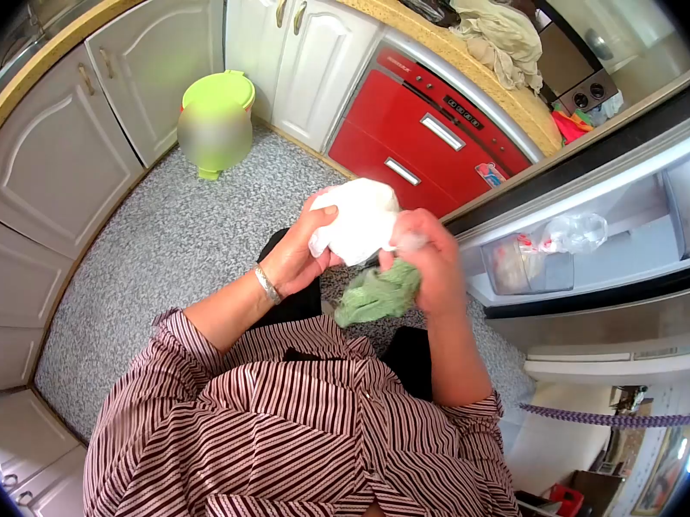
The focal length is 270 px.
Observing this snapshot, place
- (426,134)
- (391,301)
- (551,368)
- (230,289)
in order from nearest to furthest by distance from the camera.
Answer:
(391,301) < (230,289) < (426,134) < (551,368)

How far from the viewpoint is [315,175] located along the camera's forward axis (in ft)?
3.65

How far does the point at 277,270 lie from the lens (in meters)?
0.32

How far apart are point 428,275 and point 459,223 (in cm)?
29.7

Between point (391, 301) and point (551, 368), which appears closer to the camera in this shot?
point (391, 301)

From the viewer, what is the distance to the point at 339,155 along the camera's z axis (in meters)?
1.02

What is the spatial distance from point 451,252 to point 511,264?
272 millimetres

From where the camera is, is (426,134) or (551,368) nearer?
(426,134)

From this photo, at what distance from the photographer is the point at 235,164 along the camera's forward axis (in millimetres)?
989

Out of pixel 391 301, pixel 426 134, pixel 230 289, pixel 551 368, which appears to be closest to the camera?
pixel 391 301

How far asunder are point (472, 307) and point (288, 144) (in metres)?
1.18

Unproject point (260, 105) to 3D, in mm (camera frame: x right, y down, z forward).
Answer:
(-359, -656, 962)

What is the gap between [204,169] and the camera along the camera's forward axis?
0.95 metres

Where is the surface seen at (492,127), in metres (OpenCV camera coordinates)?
(0.405, -0.359, 0.581)

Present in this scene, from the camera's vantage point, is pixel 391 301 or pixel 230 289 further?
pixel 230 289

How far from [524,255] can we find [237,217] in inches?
37.05

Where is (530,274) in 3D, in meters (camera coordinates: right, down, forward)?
(0.381, 0.031, 0.447)

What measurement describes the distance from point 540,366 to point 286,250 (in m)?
1.78

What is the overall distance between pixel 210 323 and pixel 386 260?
23.1 cm

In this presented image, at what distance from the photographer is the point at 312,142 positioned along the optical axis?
1017 millimetres

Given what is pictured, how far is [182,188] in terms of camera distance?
911 millimetres

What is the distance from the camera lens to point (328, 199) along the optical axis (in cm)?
32.4

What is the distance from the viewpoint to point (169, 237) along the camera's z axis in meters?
0.86
